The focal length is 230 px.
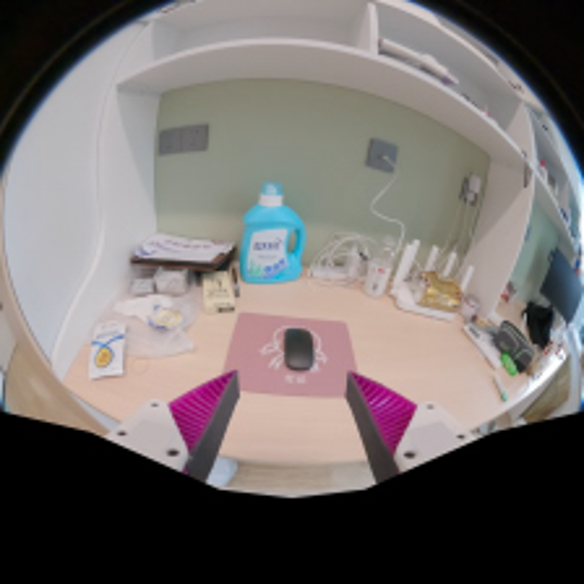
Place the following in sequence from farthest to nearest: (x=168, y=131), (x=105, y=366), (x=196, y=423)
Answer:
(x=168, y=131), (x=105, y=366), (x=196, y=423)

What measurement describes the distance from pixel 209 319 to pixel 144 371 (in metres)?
0.200

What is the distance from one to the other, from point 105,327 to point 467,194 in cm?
115.6

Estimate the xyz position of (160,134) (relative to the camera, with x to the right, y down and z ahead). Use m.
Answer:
(-0.418, -0.497, 0.492)

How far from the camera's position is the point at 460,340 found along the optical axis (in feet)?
1.740

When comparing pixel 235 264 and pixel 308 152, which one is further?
pixel 235 264

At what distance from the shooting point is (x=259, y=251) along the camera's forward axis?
588 millimetres

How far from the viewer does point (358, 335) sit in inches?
20.53

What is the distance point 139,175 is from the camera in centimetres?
49.7

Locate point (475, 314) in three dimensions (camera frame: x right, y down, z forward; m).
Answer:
(0.628, 0.078, 0.586)

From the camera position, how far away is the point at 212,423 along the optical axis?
0.093 metres

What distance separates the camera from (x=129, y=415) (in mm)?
268

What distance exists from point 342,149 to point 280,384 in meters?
0.615

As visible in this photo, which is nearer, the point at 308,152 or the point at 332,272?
the point at 308,152

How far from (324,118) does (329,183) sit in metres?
0.204

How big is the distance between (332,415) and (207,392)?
29.6cm

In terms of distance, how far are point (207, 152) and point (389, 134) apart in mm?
543

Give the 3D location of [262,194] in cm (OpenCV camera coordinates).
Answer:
(-7.6, -24.1, 53.0)

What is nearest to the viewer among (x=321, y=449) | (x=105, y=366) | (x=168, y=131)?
(x=321, y=449)

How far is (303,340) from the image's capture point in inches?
18.43

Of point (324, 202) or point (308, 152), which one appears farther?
point (324, 202)

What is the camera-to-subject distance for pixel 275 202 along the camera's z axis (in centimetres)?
53.7

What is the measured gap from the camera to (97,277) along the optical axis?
412mm
